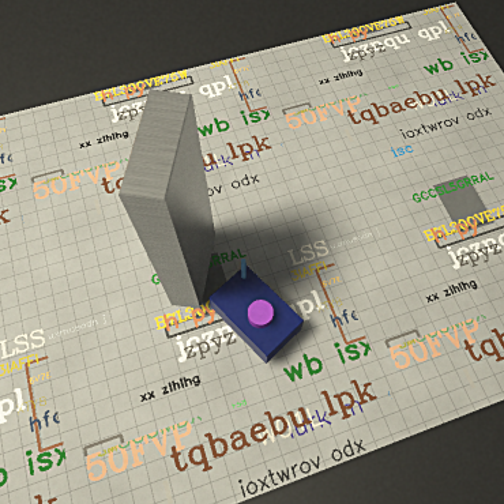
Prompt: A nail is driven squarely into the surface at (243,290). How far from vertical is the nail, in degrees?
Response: About 0 deg.

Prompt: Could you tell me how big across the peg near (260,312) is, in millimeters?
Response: About 20 millimetres.

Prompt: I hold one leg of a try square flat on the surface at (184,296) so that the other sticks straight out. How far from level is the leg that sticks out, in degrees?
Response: About 0 deg.

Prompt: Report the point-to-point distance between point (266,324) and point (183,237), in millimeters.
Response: About 113 millimetres.

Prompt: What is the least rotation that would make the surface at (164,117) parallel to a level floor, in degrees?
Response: About 0 deg.

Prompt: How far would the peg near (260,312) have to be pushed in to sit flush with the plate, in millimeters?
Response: About 10 millimetres.

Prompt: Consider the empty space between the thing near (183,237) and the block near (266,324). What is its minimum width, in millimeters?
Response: About 9 millimetres.

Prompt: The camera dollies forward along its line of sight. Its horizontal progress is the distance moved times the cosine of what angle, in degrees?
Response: About 67 deg.

